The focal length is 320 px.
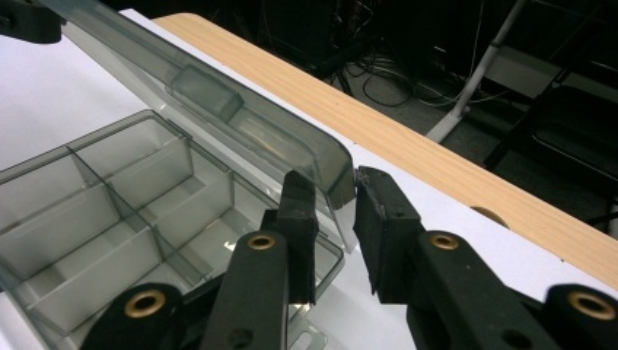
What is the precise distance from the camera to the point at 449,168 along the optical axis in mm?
356

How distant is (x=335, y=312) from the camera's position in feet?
0.68

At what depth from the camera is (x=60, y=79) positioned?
1.084ft

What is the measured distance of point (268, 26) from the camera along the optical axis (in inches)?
60.21

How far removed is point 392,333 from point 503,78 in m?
1.46

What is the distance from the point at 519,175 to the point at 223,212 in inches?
58.63

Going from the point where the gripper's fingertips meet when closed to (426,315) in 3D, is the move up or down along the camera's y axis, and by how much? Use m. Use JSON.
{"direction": "down", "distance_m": 0.023}

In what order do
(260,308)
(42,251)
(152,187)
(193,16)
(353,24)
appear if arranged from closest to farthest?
1. (260,308)
2. (42,251)
3. (152,187)
4. (193,16)
5. (353,24)

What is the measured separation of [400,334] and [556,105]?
100.2 centimetres

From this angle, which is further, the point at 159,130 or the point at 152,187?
the point at 159,130

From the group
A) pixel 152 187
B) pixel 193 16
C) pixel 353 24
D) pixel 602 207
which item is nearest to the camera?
pixel 152 187

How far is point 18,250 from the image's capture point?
0.588ft

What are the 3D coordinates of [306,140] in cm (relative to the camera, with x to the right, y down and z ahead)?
(0.0, -0.9, 8.2)

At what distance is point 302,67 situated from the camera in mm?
1616

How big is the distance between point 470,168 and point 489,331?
1.166 ft

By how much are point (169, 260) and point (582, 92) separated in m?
1.25

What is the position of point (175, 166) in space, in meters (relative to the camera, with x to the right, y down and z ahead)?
(-0.104, -0.006, 0.247)

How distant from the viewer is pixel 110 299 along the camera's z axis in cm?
18.9

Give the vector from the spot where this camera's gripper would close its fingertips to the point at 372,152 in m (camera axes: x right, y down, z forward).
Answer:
(0.056, -0.029, 0.210)

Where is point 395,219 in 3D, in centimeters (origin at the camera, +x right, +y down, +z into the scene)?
(2.0, 1.0, 7.2)

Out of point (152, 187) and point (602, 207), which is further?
point (602, 207)

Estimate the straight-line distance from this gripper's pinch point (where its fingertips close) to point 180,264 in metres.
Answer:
0.14

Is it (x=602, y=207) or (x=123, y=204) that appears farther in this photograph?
(x=602, y=207)

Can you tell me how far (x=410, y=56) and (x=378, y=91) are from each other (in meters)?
0.24

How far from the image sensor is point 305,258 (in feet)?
0.24

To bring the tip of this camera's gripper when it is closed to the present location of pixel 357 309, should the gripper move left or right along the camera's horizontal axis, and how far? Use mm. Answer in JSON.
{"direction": "right", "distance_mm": 24}

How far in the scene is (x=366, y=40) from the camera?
1.74m
